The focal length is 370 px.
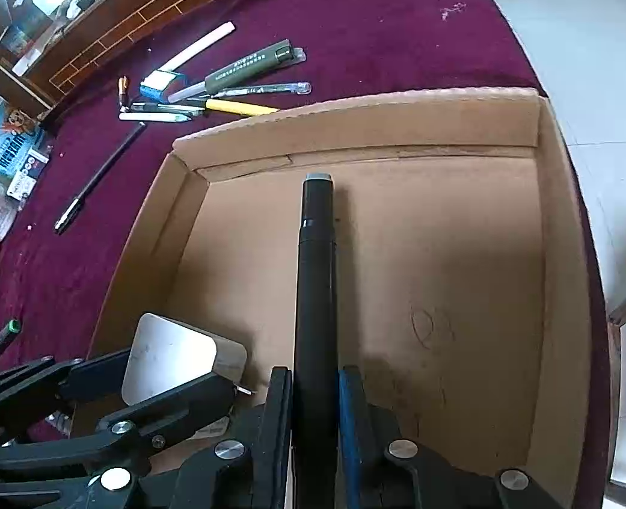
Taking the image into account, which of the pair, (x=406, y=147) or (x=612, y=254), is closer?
(x=406, y=147)

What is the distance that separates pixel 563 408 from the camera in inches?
3.17

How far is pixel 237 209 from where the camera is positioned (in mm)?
215

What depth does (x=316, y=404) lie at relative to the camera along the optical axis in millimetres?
114

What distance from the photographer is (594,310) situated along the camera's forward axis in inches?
4.65

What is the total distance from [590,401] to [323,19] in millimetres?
345

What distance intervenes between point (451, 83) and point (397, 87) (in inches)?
1.38

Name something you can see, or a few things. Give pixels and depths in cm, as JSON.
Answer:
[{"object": "long black marker", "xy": [316, 312], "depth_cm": 12.8}, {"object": "shallow cardboard box", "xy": [555, 263], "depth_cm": 11.2}]

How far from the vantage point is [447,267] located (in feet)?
0.472

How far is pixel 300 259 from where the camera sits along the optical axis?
0.143 meters

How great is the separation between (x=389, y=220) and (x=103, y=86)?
0.529 m

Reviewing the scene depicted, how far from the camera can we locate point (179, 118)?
29.9 centimetres

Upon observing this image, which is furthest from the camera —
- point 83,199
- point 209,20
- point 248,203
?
point 209,20

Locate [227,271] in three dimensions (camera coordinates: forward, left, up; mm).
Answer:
(196, 46, -9)

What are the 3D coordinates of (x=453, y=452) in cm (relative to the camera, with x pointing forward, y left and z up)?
(11.1, -5.0, -6.9)

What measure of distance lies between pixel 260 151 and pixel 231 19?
298 mm

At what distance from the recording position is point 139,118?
13.40 inches

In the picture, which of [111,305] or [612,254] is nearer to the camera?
[111,305]
